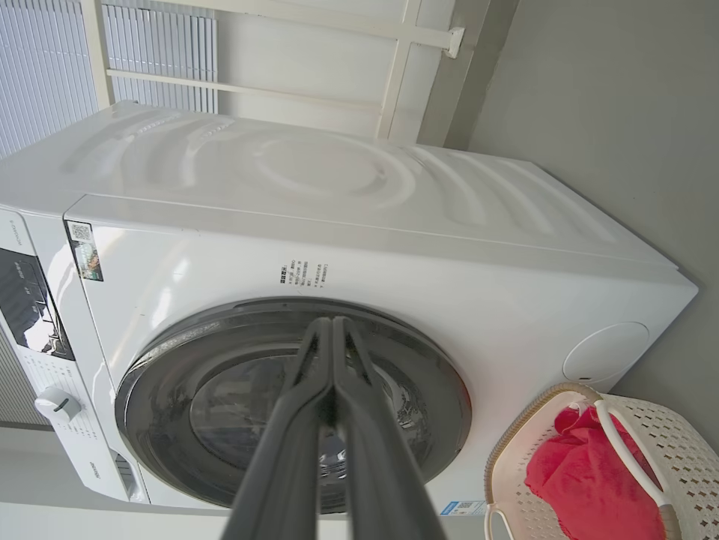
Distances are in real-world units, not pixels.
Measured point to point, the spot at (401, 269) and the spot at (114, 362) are 354 mm apart.
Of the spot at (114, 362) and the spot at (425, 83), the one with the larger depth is the spot at (425, 83).
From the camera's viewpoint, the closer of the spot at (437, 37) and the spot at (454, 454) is the spot at (454, 454).
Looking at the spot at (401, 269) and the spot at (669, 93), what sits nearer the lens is the spot at (401, 269).
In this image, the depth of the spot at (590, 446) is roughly 417 mm.
